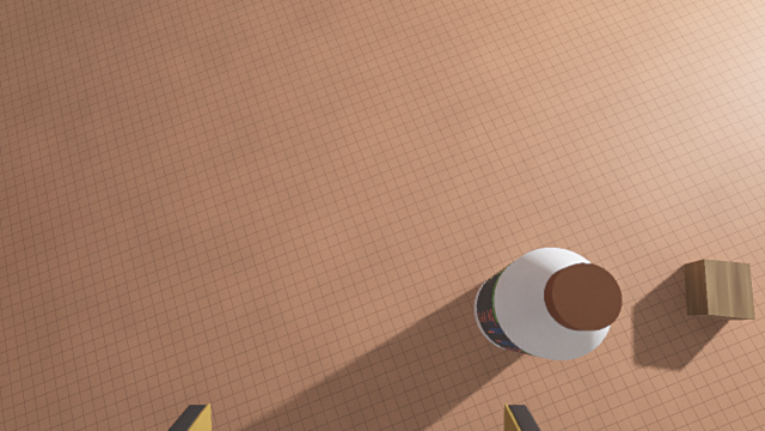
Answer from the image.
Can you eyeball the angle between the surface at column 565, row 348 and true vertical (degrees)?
30 deg

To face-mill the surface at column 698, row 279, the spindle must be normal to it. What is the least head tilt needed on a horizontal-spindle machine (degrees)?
0 deg

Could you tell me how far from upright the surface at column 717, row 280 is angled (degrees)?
90 deg

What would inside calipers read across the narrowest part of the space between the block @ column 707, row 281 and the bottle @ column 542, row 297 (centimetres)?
9.7 cm

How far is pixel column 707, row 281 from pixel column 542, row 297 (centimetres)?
17.9 cm

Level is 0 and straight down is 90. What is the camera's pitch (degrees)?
75 deg

